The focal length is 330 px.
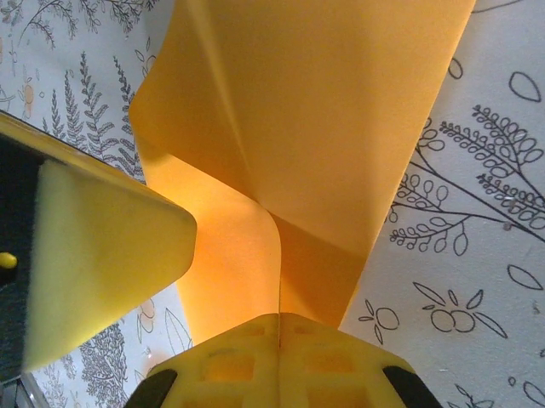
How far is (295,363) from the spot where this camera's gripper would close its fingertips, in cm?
2.9

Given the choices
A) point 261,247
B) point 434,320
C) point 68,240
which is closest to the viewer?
point 68,240

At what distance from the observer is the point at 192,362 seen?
65 millimetres

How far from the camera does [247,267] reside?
0.345ft

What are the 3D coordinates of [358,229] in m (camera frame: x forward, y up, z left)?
(0.084, -0.007, -0.021)

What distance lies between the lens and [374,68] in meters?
0.077

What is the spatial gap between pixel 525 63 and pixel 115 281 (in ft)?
0.290

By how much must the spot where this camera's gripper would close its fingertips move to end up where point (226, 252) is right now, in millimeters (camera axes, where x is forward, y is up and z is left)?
(16, 19, 17)

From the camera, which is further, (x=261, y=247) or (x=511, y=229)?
(x=261, y=247)

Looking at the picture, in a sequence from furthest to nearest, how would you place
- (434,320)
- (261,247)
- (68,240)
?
(261,247), (434,320), (68,240)

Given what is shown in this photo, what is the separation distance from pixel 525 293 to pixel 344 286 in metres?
0.039

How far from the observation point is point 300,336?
0.076m

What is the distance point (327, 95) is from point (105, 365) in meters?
0.177

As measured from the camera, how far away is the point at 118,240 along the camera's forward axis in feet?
0.206

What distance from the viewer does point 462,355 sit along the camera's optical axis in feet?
0.240

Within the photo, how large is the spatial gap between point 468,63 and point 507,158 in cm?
2.1

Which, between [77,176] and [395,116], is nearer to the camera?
[77,176]

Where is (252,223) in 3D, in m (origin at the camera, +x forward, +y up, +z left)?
(0.103, -0.006, 0.007)

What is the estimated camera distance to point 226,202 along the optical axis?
10.8 cm

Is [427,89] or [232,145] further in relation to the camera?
[232,145]

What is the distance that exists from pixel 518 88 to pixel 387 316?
2.24 inches

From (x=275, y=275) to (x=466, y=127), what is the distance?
63mm

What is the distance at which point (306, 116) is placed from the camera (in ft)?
0.290

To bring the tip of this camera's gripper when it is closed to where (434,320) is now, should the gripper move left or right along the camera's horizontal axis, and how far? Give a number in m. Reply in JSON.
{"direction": "right", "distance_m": 0.036}

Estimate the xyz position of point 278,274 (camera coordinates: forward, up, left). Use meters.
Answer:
(0.099, -0.021, -0.001)

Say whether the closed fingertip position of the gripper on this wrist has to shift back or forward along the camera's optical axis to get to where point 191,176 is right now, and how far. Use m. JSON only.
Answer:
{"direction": "forward", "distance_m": 0.022}

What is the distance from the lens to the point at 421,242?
3.00 inches
